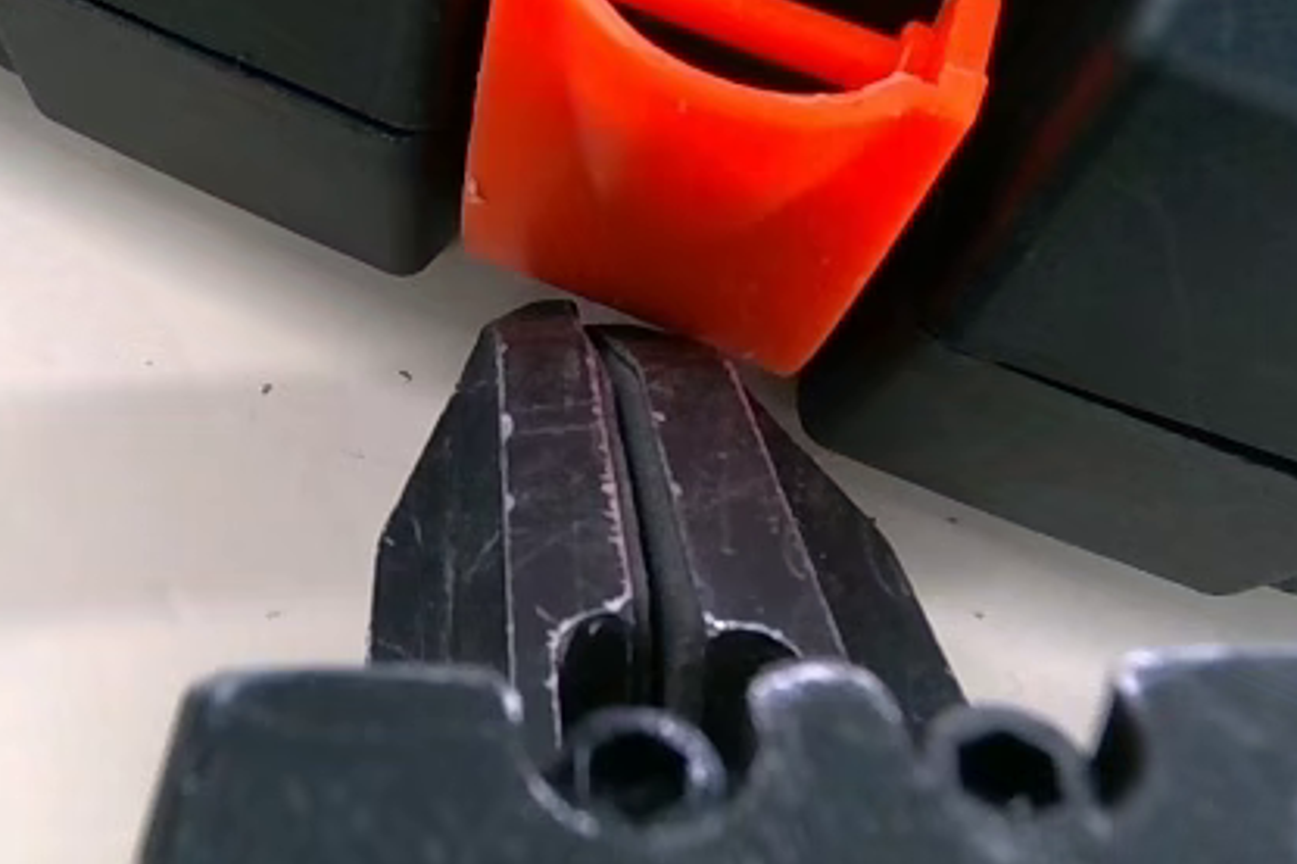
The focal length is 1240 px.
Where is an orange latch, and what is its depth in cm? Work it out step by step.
Pixel: (718, 166)
Edge pixels: (483, 35), (930, 193)
Apparent span = √((930 - 483)² + (193 - 35)²) = 474 px
Real span ≈ 2.6 cm
Depth = focal length · real span / apparent span = 1240 · 2.6 / 474 = 6.8 cm
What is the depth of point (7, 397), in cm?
10.1
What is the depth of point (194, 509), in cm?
9.8
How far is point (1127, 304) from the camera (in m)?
0.070
